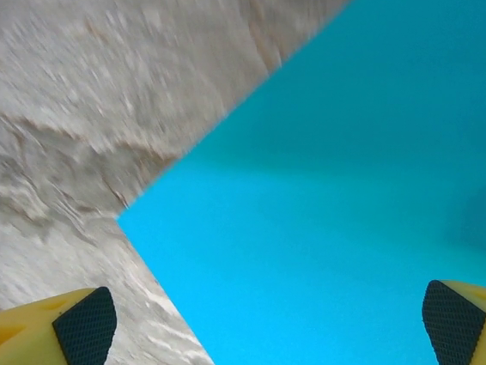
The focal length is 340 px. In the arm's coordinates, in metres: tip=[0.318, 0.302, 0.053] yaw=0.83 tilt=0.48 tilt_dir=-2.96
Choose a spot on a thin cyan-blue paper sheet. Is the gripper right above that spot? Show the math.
Thin cyan-blue paper sheet: at (373, 174)
Going straight down, the gripper lands at: (307, 248)
Gap right in the image ≈ 0.023 m
Gap up in the image ≈ 0.031 m
Image right, in the arm's axes = (cos(yaw), sin(yaw)) = (cos(0.83), sin(0.83)) = (0.675, 0.738)
Image up, in the arm's axes = (-sin(yaw), cos(yaw)) = (-0.738, 0.675)
Move = gap right × image right + gap up × image up = 0.023 × (0.675, 0.738) + 0.031 × (-0.738, 0.675) = (-0.007, 0.038) m
Goal = tip + move = (0.318, 0.302) + (-0.007, 0.038) = (0.311, 0.340) m
Distance to move = √((-0.007)² + 0.038²) = 0.039 m
Lined up (within 0.02 m)? 0.039 ≥ 0.02, so no
